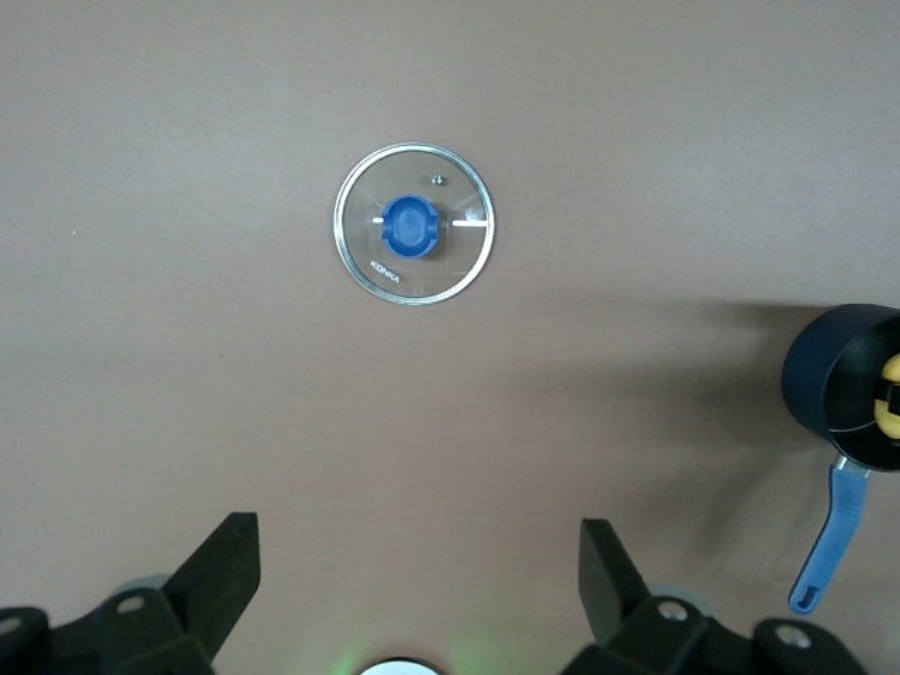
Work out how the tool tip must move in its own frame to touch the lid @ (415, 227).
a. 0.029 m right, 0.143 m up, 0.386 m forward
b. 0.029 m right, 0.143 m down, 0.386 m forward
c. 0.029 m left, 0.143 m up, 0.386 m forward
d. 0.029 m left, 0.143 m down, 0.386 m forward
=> c
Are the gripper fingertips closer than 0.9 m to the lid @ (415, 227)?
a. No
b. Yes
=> b
